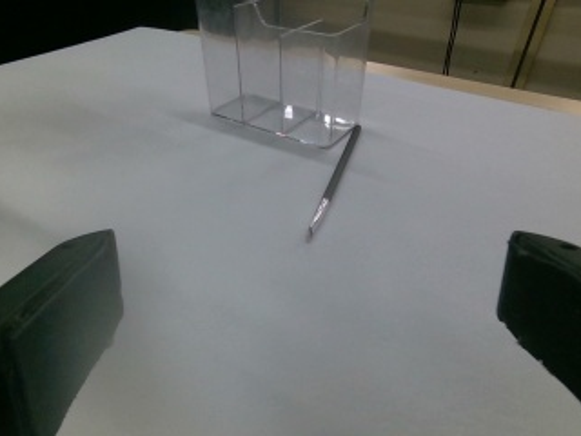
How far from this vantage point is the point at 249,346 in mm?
172

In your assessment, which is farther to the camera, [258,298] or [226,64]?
[226,64]

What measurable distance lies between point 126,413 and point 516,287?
141 millimetres

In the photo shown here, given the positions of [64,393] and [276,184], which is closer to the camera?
[64,393]

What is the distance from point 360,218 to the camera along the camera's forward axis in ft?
0.793

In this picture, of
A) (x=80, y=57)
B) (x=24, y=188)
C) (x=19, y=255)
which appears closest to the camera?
(x=19, y=255)

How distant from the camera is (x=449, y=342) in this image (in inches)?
6.88

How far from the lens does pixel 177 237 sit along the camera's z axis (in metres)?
0.228

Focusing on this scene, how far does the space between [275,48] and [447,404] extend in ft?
0.797

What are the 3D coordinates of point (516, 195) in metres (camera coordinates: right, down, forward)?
(0.146, -0.015, 0.260)

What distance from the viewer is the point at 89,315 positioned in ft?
0.234

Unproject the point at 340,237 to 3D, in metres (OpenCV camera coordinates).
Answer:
(0.028, 0.011, 0.229)

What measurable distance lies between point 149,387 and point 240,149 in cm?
19.5

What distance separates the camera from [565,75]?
1.233m

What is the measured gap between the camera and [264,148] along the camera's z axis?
31.1cm

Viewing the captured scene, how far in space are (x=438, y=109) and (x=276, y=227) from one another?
0.221 m

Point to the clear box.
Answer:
[284, 62]

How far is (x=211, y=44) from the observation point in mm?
315
